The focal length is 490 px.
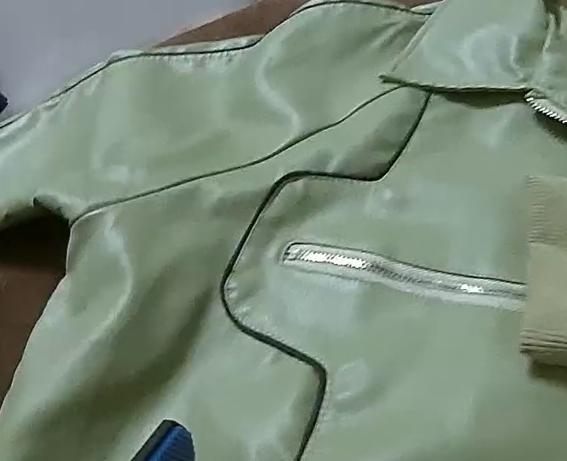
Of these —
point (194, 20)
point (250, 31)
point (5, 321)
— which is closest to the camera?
point (5, 321)

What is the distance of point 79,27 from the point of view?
1125mm

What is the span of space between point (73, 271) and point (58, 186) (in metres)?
0.075

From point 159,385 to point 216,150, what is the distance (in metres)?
0.142

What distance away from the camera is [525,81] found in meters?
0.246

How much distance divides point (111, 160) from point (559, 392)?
0.283 metres

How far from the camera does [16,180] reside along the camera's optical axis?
35.0 cm

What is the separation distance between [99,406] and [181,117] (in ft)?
0.643

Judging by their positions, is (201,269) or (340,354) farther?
(201,269)

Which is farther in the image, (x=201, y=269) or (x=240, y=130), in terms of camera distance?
(x=240, y=130)

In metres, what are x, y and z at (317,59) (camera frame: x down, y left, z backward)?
(-0.119, -0.020, -0.326)

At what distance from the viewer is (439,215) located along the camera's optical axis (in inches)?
8.89

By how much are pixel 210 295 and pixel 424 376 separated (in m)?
0.107

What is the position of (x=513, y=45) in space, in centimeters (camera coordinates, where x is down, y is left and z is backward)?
(-11.9, -13.5, -26.3)

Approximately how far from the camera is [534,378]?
0.527 ft

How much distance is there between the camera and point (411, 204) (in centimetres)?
23.5

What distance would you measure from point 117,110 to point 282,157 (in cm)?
15.8

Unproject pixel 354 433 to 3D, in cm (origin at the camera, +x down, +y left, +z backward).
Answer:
(7.6, -2.5, -17.0)

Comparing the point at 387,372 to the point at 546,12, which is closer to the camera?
the point at 387,372

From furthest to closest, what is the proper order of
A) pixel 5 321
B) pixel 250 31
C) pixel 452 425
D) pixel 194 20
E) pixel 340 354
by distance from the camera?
pixel 194 20, pixel 250 31, pixel 5 321, pixel 340 354, pixel 452 425

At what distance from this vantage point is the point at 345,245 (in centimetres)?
23.0

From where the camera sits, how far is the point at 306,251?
0.235 m

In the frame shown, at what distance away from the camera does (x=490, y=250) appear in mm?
205
